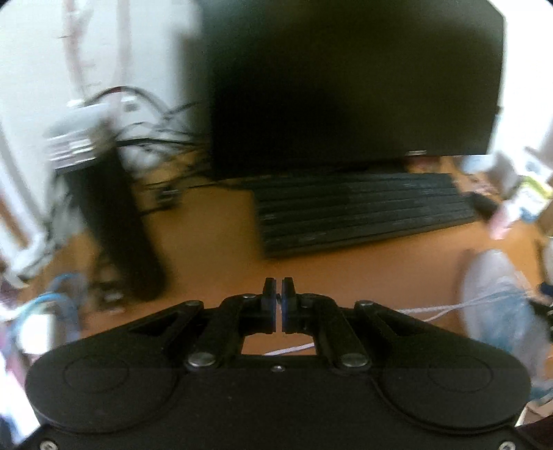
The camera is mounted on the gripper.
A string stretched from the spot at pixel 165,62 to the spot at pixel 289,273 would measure 0.39 m.
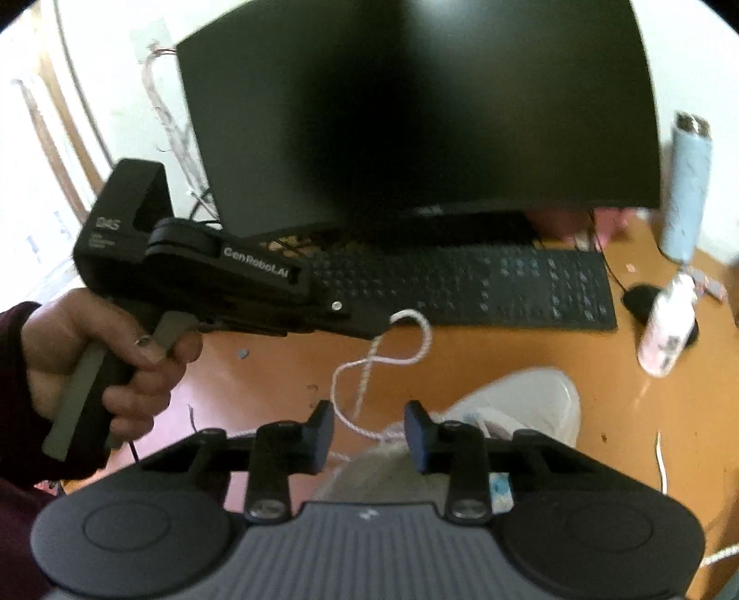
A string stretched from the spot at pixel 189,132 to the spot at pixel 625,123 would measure 0.68 m.
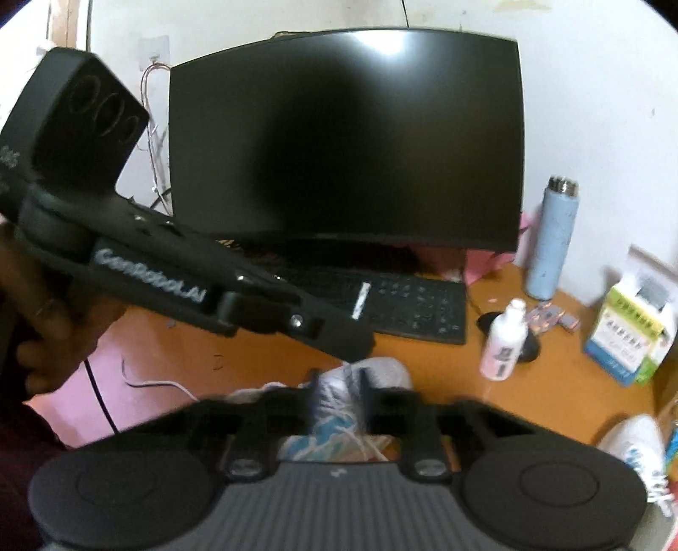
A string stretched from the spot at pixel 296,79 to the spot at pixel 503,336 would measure 0.43 m.
